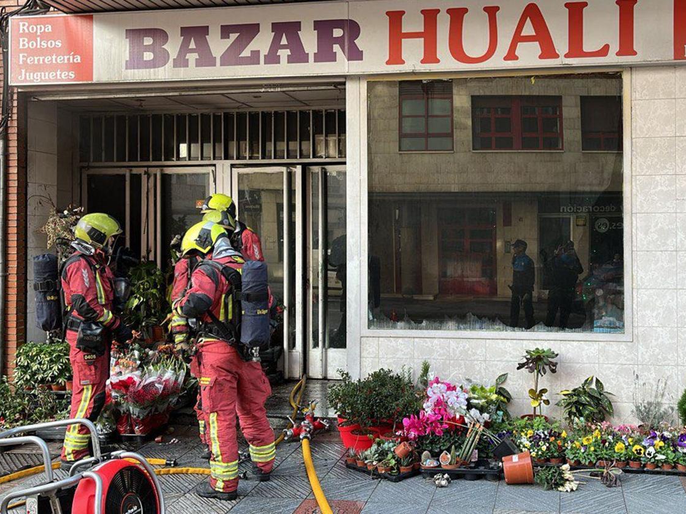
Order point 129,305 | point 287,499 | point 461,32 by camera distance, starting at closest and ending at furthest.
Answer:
point 287,499
point 461,32
point 129,305

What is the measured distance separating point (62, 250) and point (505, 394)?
5.13 m

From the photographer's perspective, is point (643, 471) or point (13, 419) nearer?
point (643, 471)

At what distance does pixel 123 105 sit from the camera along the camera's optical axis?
33.3 ft

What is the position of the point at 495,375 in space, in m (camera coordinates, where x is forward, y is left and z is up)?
(7.61, -1.51, -1.17)

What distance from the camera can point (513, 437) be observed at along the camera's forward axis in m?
7.05

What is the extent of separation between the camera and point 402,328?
7887 mm

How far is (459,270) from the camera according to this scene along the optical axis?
7.82 meters

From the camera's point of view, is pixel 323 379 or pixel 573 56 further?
pixel 323 379

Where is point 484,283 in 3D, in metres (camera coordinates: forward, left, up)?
(7.77, -1.42, -0.27)

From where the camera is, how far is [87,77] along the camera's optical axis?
845 centimetres

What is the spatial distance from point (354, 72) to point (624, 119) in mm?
2689

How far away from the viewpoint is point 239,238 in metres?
8.13

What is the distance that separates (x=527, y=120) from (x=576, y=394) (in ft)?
8.89

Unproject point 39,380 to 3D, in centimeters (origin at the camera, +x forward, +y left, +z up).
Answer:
(862, 336, -137)

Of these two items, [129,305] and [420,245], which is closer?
[420,245]

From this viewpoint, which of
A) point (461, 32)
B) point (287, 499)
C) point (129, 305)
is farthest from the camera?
point (129, 305)

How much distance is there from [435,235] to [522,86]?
5.62 feet

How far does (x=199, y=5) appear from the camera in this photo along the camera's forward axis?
814cm

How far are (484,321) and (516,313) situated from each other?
32cm

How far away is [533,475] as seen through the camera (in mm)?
6445

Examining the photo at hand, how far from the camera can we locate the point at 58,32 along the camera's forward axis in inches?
334

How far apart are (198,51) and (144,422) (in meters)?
3.92
